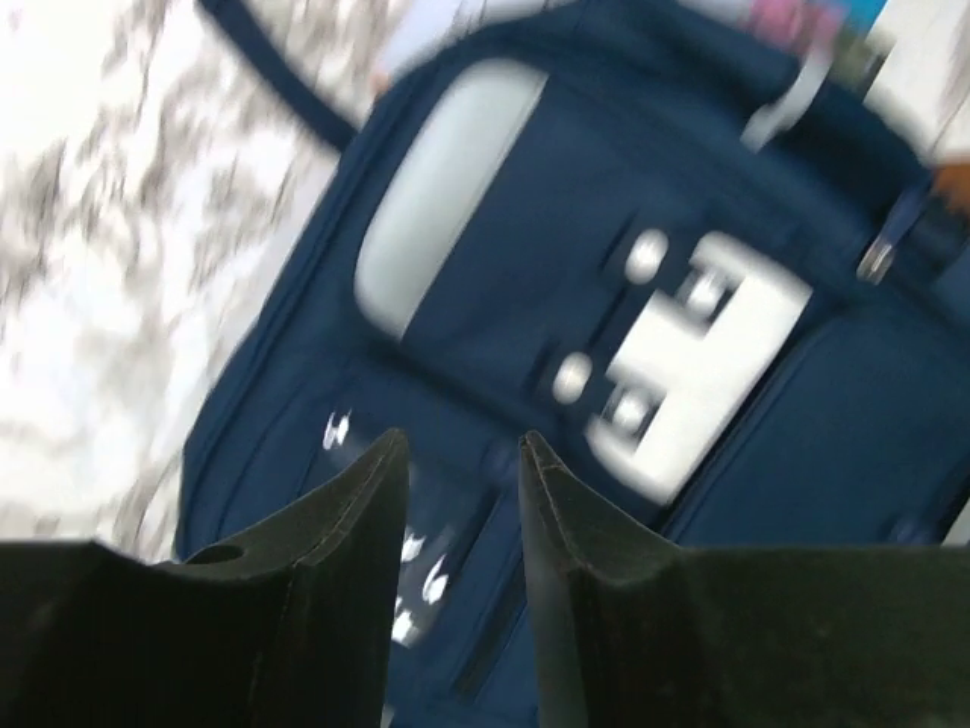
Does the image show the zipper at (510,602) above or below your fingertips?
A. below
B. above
A. below
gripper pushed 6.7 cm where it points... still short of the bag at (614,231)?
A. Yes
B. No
A. Yes
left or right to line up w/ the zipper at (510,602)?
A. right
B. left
A. right
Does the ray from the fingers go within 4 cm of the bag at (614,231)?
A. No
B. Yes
A. No
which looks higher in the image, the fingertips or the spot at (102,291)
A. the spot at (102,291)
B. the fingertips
A. the spot at (102,291)
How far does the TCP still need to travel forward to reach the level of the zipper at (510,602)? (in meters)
0.011 m
